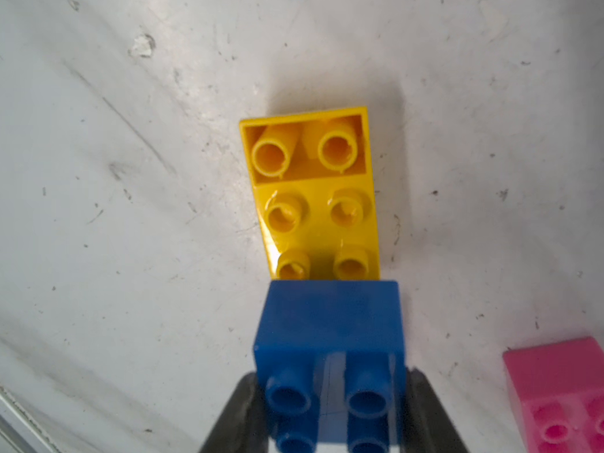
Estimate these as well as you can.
A speaker who always confuses left and right asks for 'the left one' of the blue brick near (329, 342) and the pink cube near (567, 388) in this picture. Which do they actually want, the pink cube near (567, 388) or the blue brick near (329, 342)?
the pink cube

If a sonar at the camera pinged, whose echo would come back first, the pink cube near (567, 388) or the blue brick near (329, 342)?
the blue brick

If a point cloud filter discards everything beyond a cutoff distance, which of the pink cube near (567, 388) or the blue brick near (329, 342) could survive while the other is cut?
the blue brick

